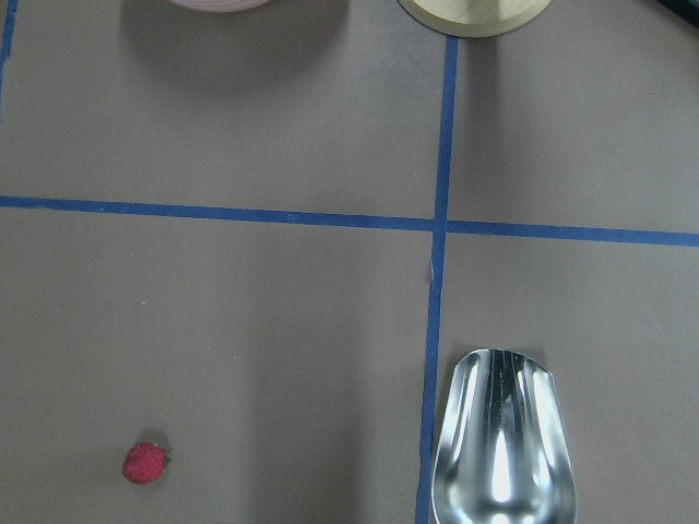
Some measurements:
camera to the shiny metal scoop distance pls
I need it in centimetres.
Maybe 36.3 cm.
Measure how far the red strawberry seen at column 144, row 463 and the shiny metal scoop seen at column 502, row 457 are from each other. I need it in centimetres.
I get 26.8 cm.
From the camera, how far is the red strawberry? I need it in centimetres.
The camera is 38.4 cm from the red strawberry.
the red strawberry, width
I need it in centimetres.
3.0 cm or so.
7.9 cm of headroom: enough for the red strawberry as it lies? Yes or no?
Yes
